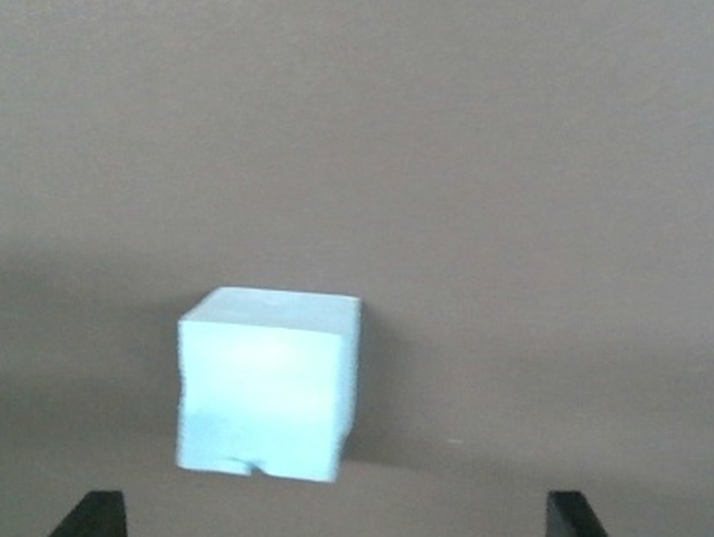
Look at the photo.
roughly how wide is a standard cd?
a standard cd is about 12 centimetres across.
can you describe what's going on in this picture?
a pale, bluish-white block sits on a plain grey-brown surface, with soft shadows around it. the dark tips of a gripper poke in at the bottom left and bottom right. nothing else stands out in the scene.
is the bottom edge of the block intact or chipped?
chipped, with a small notch
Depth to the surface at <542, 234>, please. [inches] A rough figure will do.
12 in.
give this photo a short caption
a pale block in front of a robot gripper
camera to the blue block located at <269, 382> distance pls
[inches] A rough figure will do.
11 in.
